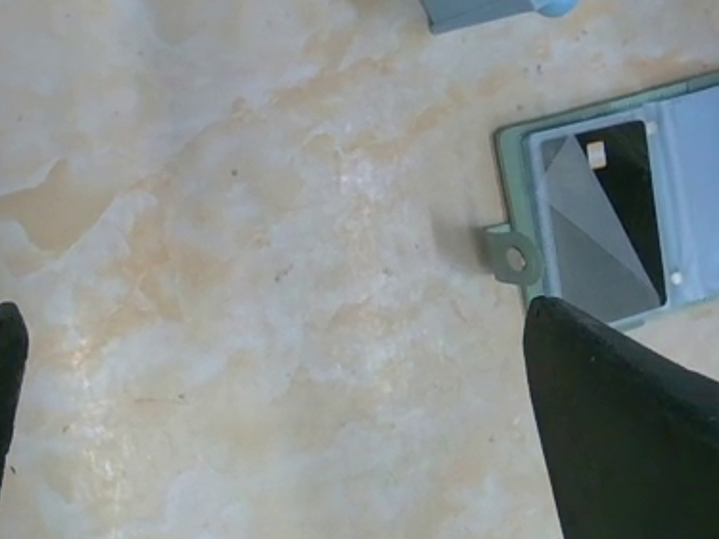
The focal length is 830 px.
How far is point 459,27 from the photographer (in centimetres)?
32.1

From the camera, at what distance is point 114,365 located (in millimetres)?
309

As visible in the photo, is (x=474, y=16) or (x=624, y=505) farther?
(x=474, y=16)

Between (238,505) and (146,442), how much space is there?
47 millimetres

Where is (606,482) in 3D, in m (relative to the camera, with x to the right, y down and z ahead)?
(0.033, 0.029, 0.118)

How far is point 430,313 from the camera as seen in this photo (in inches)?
14.11

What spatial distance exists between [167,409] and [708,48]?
29.5cm

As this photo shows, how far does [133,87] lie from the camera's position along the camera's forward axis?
0.978ft

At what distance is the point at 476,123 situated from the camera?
1.165 feet

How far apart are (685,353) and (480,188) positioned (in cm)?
13.8

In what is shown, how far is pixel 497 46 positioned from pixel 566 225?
0.082 m

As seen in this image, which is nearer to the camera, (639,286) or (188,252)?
(188,252)

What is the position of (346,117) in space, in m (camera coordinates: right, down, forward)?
(-0.006, -0.061, 0.332)

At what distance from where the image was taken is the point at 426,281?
1.167 feet

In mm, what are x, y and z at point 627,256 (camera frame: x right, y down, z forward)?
(117, -7, 378)

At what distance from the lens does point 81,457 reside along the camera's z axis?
1.015ft

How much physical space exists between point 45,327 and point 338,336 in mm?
116

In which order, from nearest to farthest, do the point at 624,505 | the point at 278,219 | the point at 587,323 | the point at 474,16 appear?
the point at 624,505
the point at 587,323
the point at 474,16
the point at 278,219

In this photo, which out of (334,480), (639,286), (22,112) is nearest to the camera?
(22,112)

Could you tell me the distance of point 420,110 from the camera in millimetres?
345

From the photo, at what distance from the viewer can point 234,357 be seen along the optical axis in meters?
0.327

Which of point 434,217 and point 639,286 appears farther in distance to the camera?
point 639,286

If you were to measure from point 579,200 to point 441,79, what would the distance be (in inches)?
3.14
